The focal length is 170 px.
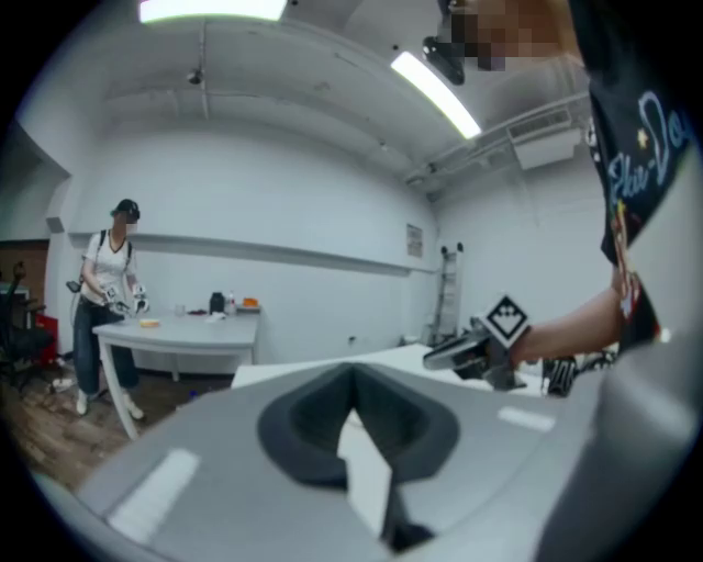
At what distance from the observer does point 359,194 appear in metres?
2.155

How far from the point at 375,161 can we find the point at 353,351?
2863mm

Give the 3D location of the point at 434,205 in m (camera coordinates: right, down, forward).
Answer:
(1.700, -1.540, 3.082)

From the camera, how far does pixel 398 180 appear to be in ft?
8.437

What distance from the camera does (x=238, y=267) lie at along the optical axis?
58.95 inches

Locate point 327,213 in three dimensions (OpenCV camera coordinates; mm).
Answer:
(-301, -803, 1916)

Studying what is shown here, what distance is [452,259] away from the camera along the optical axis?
9.001 feet

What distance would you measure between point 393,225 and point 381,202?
1.308ft

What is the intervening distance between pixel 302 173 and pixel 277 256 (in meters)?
1.044

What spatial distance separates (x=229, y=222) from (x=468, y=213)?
3.513 meters

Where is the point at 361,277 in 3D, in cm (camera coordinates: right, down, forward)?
(12.4, -3.2, 222.4)

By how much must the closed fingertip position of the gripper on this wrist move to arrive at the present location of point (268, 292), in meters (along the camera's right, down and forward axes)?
(-0.899, 0.085, 1.532)

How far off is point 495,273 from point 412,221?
161.5cm

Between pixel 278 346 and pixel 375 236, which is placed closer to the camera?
pixel 278 346

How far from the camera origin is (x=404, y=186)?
2659 millimetres

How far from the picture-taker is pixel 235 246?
1485mm

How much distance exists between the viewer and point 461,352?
9.53 inches

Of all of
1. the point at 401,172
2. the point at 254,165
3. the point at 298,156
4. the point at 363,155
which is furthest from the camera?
the point at 401,172

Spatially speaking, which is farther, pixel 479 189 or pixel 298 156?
pixel 479 189

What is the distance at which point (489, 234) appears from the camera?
7.148ft

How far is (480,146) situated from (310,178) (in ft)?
8.107

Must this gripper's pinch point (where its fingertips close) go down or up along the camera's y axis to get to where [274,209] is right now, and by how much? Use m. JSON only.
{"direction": "up", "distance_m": 0.810}

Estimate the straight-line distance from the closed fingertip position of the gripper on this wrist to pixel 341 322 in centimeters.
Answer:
201.0

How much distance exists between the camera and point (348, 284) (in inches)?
83.47

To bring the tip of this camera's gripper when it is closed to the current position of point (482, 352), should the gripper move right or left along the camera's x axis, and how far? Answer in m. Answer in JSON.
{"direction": "right", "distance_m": 0.216}

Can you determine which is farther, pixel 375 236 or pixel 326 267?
pixel 375 236

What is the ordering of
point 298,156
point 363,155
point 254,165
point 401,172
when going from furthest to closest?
point 401,172
point 363,155
point 298,156
point 254,165
